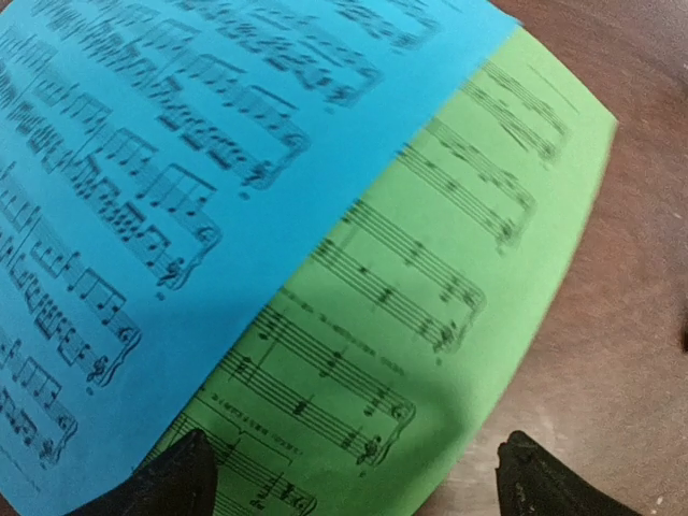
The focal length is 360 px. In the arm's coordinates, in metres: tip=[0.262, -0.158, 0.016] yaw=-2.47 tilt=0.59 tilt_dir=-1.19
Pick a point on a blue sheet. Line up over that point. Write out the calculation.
Blue sheet: at (187, 140)
Spot straight below the gripper: (352, 447)
Offset right in the picture ≈ -0.054 m
Offset up in the picture ≈ 0.094 m
Picture right, in the arm's axes = (cos(yaw), sin(yaw)) = (cos(-2.47), sin(-2.47)) = (-0.783, -0.622)
Picture up, in the arm's axes = (-sin(yaw), cos(yaw)) = (0.622, -0.783)
Move = offset right × picture right + offset up × picture up = -0.054 × (-0.783, -0.622) + 0.094 × (0.622, -0.783) = (0.101, -0.040) m
Target = tip + move = (0.262, -0.158) + (0.101, -0.040) = (0.363, -0.198) m
Distance to move = √(0.101² + (-0.040)²) = 0.109 m
Lined up before moving (within 0.02 m)? 0.109 ≥ 0.02, so no
